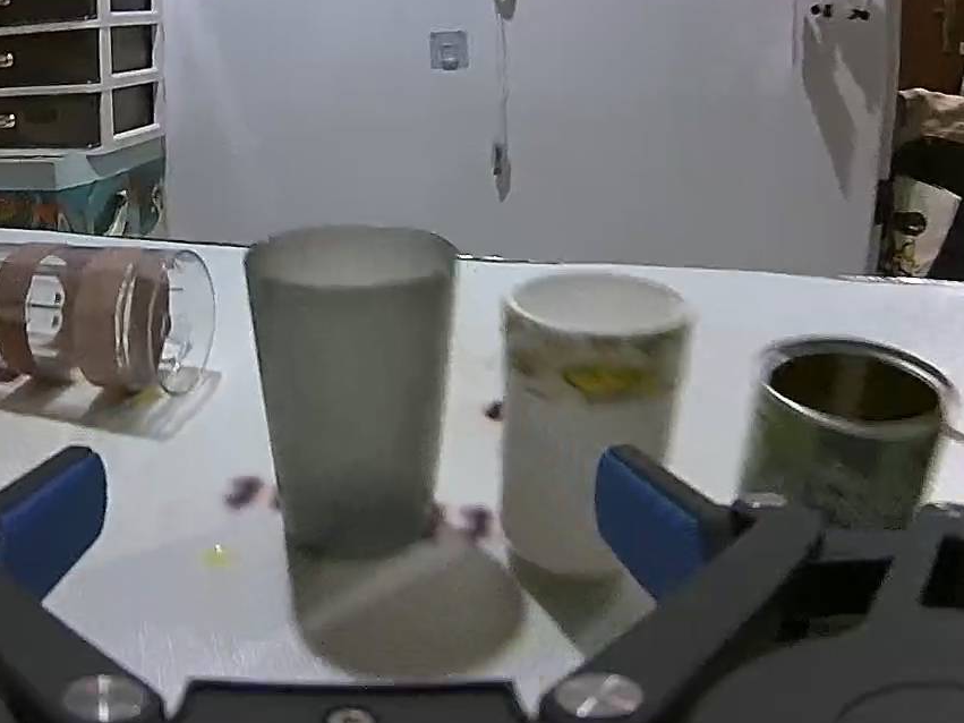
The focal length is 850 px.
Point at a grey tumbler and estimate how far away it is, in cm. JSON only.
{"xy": [349, 307], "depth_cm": 26.5}
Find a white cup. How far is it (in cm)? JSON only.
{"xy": [595, 348], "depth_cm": 24.5}
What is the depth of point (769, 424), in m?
0.242
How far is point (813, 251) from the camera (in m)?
1.123
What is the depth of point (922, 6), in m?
2.617
